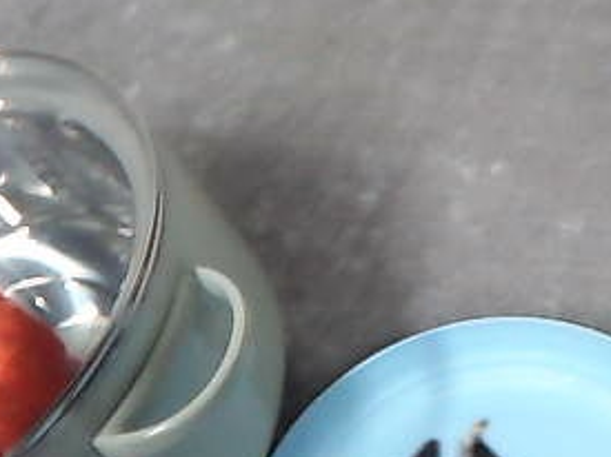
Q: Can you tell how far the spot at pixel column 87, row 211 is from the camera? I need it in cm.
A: 47.3 centimetres
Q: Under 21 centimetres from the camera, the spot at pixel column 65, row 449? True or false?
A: false
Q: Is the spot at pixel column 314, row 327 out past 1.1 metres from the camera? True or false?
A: false
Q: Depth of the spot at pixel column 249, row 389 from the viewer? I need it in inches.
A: 15.6 inches
